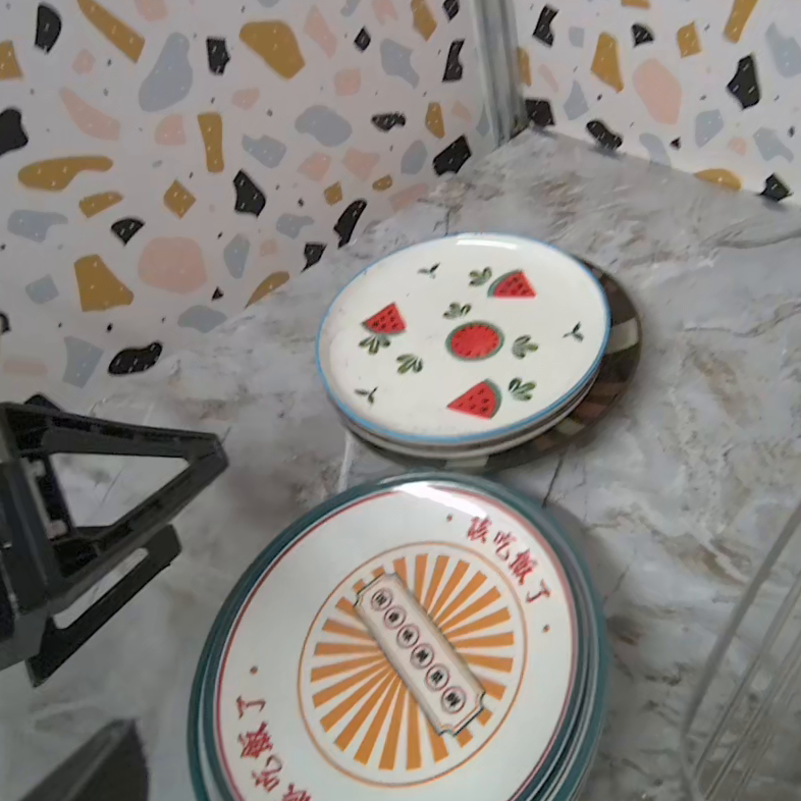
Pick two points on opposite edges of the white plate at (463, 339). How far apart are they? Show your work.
Actual span ≈ 20.3 cm
Opposite edges: (317, 356), (608, 324)
Span in pixels = √((608 − 317)² + (356 − 324)²) = 293 px
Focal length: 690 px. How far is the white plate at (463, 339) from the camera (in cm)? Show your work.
Distance from the camera = focal length × actual span ÷ span in pixels = 690 × 20.3 ÷ 293 = 47.8 cm
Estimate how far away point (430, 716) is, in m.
0.31
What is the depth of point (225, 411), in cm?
52.3
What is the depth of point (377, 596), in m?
0.36
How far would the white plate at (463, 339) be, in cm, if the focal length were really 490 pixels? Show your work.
Distance from the camera = focal length × actual span ÷ span in pixels = 490 × 20.3 ÷ 293 = 33.9 cm
